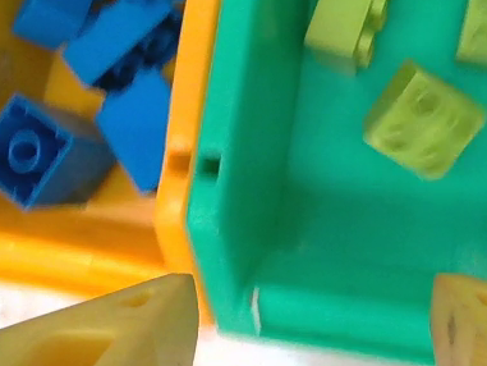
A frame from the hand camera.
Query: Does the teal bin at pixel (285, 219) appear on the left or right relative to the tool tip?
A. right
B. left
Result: B.
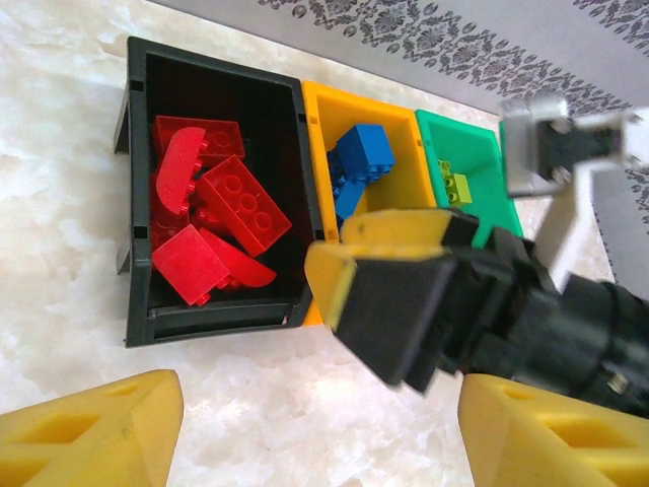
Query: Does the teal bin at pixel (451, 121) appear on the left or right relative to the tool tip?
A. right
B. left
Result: A.
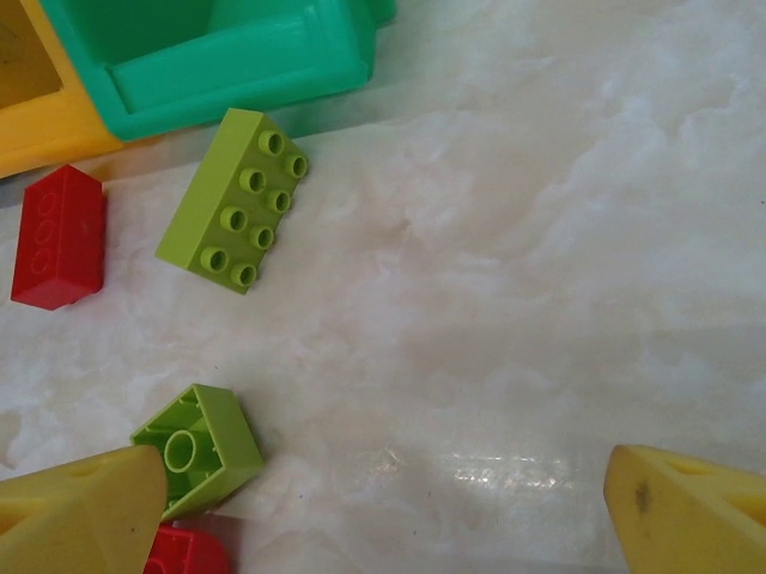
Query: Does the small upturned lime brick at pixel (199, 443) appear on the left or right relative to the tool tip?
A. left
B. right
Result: A.
